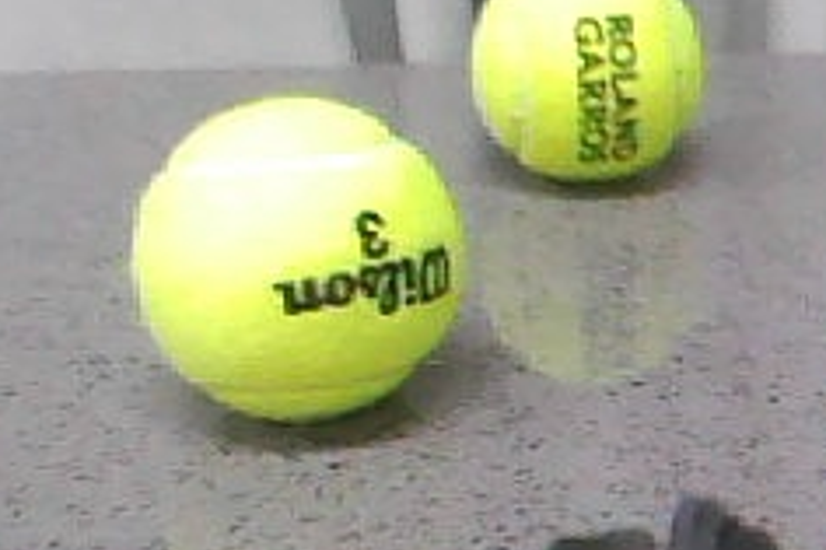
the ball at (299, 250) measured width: 6.4 cm
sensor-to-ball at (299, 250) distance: 33.4 cm
